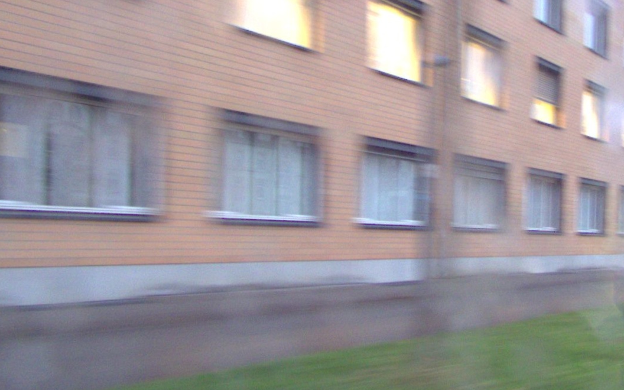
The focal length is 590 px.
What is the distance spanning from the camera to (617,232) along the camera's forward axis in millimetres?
22638

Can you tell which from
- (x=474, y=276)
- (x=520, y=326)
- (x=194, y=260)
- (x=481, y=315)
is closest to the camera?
(x=520, y=326)

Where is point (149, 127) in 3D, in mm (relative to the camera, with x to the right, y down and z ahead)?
(-2813, -1108, 10680)

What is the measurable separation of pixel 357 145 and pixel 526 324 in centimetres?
658

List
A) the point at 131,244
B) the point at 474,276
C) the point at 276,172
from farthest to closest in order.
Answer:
the point at 474,276 > the point at 276,172 > the point at 131,244

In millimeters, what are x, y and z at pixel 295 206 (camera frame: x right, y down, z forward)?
(-351, 252, 13004)

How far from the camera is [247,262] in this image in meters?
11.4

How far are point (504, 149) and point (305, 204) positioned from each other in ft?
24.4

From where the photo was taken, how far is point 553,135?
1935cm

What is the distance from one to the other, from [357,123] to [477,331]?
7147mm

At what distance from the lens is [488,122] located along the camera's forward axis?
16.8m

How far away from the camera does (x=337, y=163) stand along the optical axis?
42.6 ft

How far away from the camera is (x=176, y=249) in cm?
1047

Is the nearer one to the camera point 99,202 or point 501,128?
point 99,202

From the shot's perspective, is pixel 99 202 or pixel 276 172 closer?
pixel 99 202

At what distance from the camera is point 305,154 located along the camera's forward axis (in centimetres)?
1328

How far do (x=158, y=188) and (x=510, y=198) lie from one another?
11.3 m

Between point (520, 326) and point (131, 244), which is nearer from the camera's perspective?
point (520, 326)

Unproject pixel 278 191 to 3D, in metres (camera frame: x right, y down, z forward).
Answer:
(-0.69, -0.07, 12.72)

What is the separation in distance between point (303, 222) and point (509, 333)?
245 inches

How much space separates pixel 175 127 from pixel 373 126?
4.99 m

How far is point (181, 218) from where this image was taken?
1060cm

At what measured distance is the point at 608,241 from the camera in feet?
72.6
